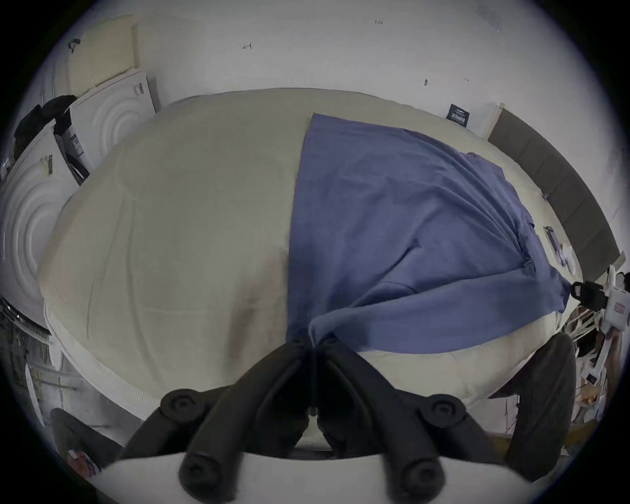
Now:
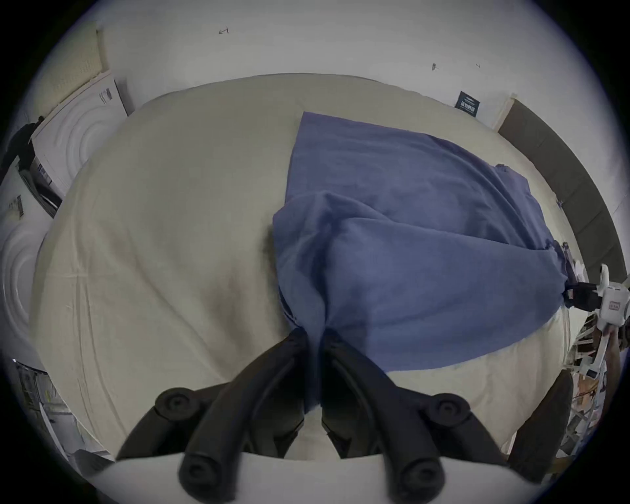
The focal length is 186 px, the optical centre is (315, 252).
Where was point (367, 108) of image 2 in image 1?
[364, 114]
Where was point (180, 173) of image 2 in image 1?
[230, 140]
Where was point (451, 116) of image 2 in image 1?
[438, 124]
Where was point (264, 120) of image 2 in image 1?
[289, 117]
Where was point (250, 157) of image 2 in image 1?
[283, 135]
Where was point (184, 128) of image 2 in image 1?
[224, 118]
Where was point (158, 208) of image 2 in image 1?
[215, 156]
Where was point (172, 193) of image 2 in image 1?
[226, 149]
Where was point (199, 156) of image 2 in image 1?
[243, 133]
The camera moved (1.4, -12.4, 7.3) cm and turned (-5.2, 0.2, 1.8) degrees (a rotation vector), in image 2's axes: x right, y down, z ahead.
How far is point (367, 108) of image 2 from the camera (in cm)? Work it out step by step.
In image 1: (364, 114)
Lens distortion: too large to triangulate
Depth by eye ≈ 31.9 cm
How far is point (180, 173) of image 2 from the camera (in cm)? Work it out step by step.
In image 1: (230, 140)
Lens distortion: too large to triangulate
Depth by eye ≈ 19.2 cm
